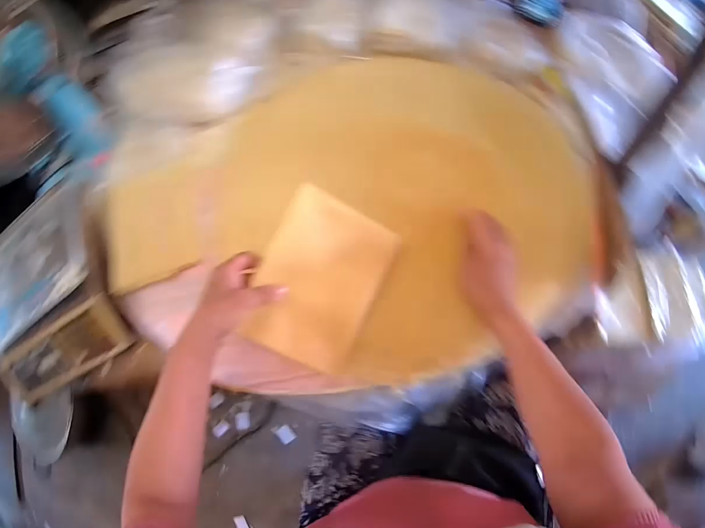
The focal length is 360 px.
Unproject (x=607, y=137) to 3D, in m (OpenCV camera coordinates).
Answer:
(0.442, -0.229, 0.488)

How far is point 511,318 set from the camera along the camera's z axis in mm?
389

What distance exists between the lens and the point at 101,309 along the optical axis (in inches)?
17.92

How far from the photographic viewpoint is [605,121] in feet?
1.635

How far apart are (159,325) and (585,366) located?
2.800 ft

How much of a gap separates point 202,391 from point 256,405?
25.41 inches

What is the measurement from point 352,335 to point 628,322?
1.838ft

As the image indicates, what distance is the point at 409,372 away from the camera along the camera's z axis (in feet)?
1.462

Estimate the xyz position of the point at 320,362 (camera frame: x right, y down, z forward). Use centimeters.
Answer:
(-3.9, 11.8, 42.0)

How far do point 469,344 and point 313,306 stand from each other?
21.1cm

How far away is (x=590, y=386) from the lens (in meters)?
0.734

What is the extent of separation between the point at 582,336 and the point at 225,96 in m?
0.820

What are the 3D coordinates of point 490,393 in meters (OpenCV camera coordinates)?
(0.203, 0.189, 0.480)

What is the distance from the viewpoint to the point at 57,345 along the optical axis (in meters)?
0.444

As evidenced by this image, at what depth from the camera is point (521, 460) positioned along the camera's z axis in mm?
370

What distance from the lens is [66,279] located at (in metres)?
0.417

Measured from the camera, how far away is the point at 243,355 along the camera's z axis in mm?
440
